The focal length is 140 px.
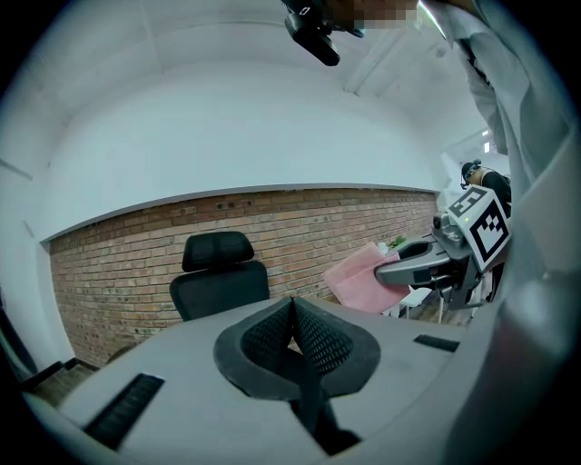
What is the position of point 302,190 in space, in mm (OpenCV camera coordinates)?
(71, -300, 1018)

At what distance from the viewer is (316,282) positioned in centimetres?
94.1

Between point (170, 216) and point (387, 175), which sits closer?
point (170, 216)

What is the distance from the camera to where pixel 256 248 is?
86.2cm

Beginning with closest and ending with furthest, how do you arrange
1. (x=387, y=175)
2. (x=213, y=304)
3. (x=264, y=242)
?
(x=213, y=304)
(x=264, y=242)
(x=387, y=175)

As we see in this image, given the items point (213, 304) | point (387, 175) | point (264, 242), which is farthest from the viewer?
point (387, 175)

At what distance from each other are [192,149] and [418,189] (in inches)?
91.19

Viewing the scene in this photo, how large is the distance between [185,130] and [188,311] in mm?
1132

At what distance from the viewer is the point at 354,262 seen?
0.681 ft

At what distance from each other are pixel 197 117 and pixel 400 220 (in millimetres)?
2147

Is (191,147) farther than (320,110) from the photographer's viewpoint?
No

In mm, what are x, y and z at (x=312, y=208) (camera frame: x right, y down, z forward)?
(145, -160, 1018)

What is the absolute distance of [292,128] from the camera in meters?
0.895

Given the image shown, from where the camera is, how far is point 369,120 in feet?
3.857

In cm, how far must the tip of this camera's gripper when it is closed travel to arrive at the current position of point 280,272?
81.2

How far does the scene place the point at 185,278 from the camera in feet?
1.870

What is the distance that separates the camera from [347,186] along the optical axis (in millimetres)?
1018

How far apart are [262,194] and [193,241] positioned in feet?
1.742

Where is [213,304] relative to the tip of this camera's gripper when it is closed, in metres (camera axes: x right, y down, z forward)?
(-0.424, 0.340, 0.494)

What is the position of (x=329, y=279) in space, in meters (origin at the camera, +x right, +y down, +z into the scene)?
(0.061, 0.085, 0.221)

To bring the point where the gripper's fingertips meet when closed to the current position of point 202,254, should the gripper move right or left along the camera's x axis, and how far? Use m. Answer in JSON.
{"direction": "left", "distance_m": 0.452}

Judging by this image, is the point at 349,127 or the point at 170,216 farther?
the point at 349,127

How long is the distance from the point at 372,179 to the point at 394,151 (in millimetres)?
683

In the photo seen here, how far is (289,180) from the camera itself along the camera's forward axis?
0.842 meters

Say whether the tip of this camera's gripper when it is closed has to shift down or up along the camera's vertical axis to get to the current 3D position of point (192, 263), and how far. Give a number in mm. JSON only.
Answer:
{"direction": "down", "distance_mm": 108}

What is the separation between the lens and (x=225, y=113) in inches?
30.32

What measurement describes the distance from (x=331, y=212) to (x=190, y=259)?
3.223 feet
